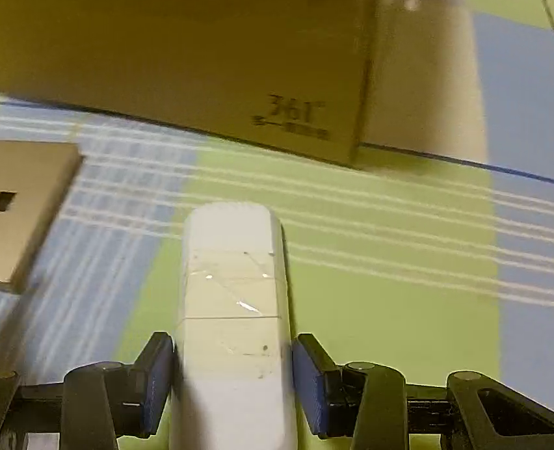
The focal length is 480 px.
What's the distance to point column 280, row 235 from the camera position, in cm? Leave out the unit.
18.3
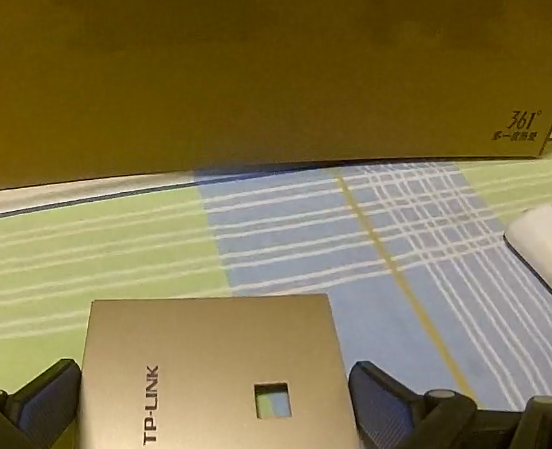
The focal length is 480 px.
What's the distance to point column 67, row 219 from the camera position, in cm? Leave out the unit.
20.6
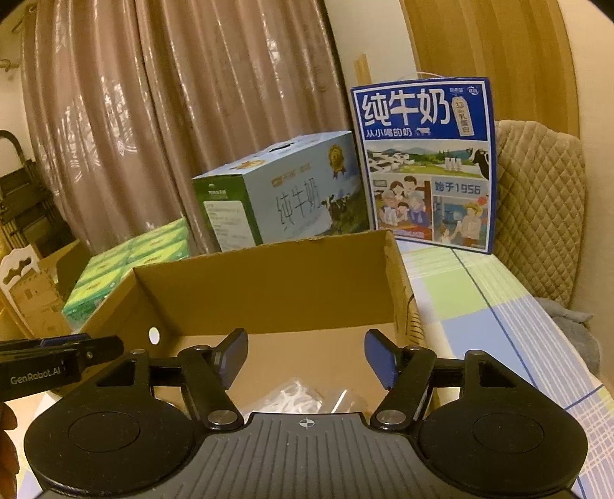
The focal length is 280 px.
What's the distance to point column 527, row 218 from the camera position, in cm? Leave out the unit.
48.3
